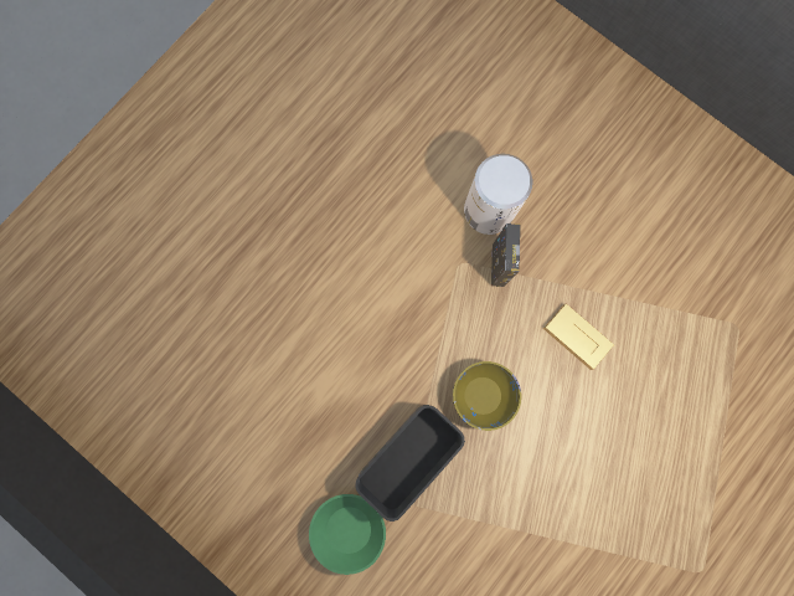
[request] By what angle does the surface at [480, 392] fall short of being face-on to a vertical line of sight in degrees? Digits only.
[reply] 0
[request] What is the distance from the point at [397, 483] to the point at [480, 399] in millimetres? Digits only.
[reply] 147
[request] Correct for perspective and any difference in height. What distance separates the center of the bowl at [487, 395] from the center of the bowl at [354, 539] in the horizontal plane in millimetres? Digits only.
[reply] 232
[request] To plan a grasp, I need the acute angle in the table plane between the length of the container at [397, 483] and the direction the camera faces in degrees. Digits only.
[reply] 41
